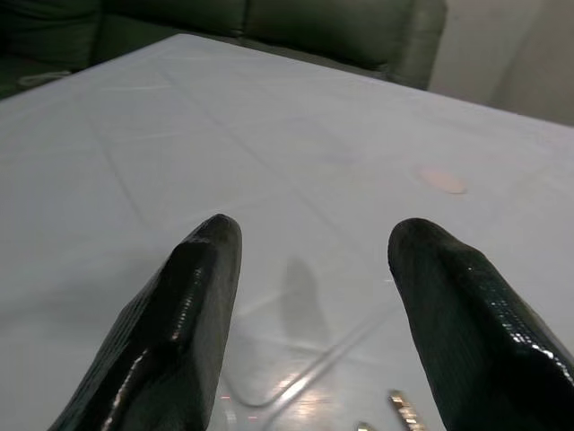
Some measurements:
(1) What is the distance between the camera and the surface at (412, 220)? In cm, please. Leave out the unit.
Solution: 10.1
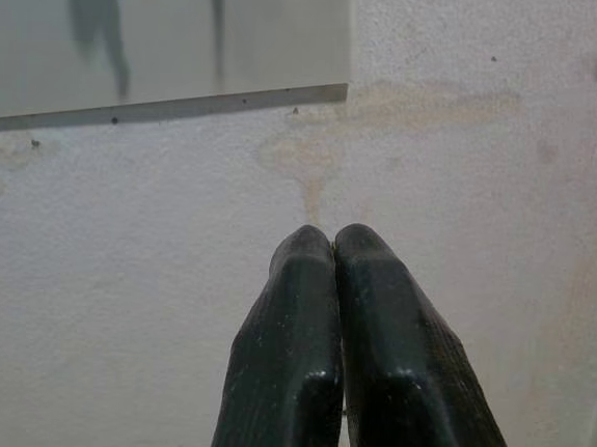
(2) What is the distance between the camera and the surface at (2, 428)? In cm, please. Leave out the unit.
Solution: 36.0
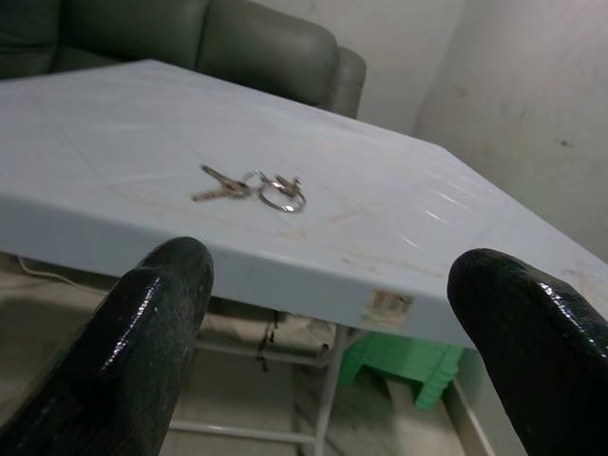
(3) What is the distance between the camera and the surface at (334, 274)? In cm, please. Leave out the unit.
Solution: 26.2
